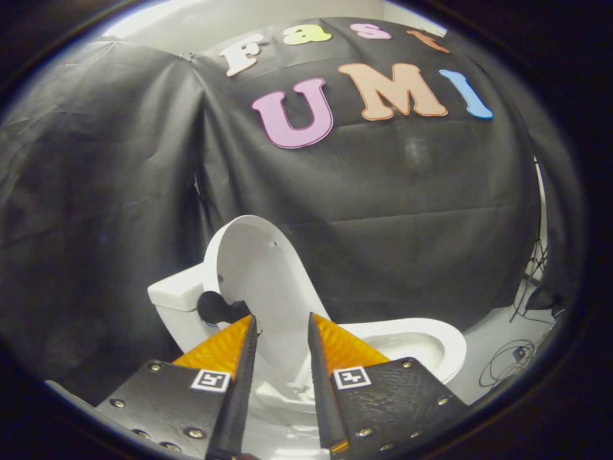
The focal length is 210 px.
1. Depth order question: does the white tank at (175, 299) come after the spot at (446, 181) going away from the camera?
no
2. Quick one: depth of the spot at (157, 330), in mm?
455 mm
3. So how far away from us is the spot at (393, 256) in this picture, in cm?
71.2 cm
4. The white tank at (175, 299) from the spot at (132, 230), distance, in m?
0.415 m
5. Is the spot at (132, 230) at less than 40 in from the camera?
yes
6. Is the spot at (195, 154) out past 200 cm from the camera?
no
